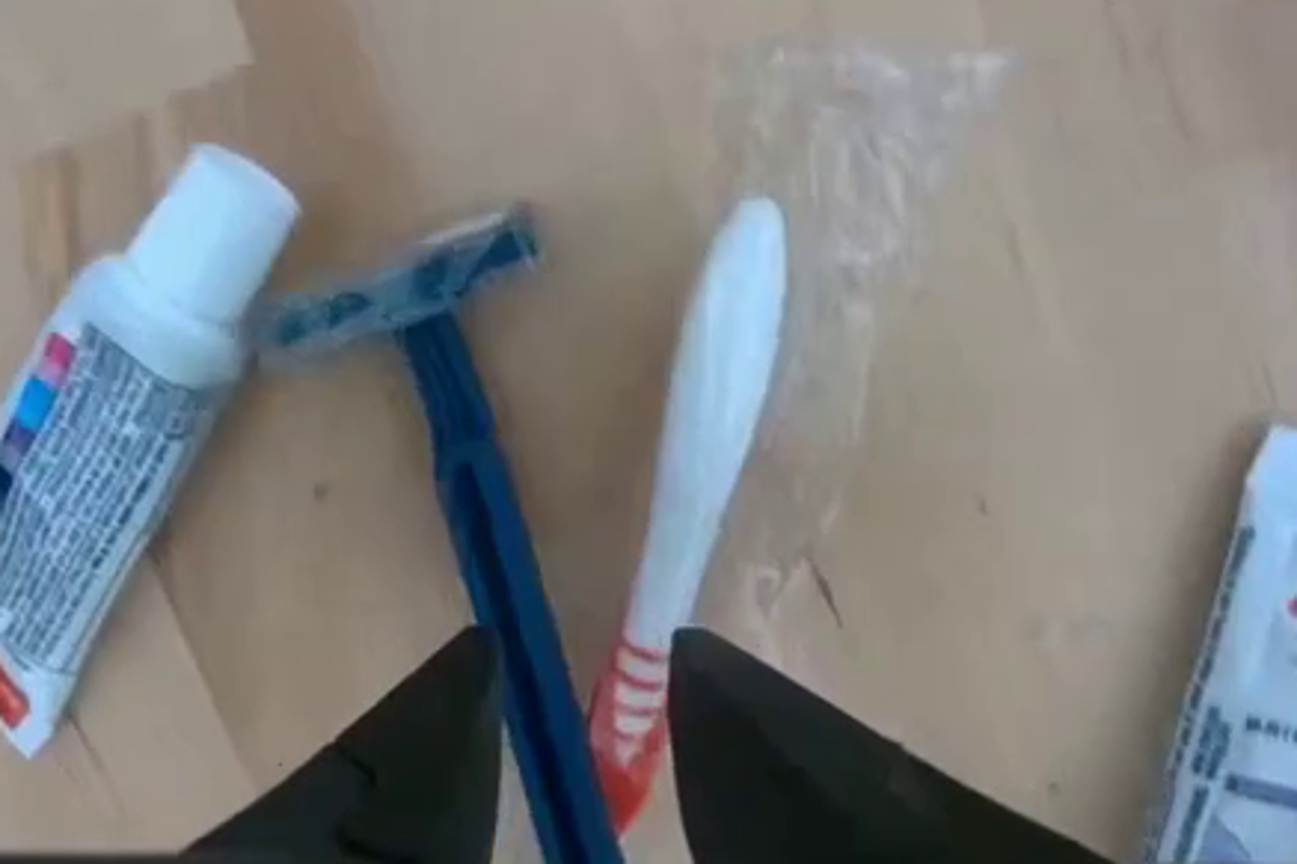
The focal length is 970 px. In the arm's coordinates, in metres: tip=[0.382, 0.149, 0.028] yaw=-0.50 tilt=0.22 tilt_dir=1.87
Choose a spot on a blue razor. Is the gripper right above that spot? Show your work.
Blue razor: at (473, 467)
Spot straight below the gripper: (618, 586)
Error right in the picture ≈ -0.020 m
Error up in the picture ≈ 0.016 m
Picture right, in the arm's axes = (cos(yaw), sin(yaw)) = (cos(-0.50), sin(-0.50)) = (0.878, -0.479)
Picture up, in the arm's axes = (-sin(yaw), cos(yaw)) = (0.479, 0.878)
Move = error right × picture right + error up × picture up = -0.020 × (0.878, -0.479) + 0.016 × (0.479, 0.878) = (-0.010, 0.024) m
Target = tip + move = (0.382, 0.149) + (-0.010, 0.024) = (0.372, 0.173) m
Length of the move = √((-0.010)² + 0.024²) = 0.026 m
Lined up (within 0.02 m)? 0.026 ≥ 0.02, so no
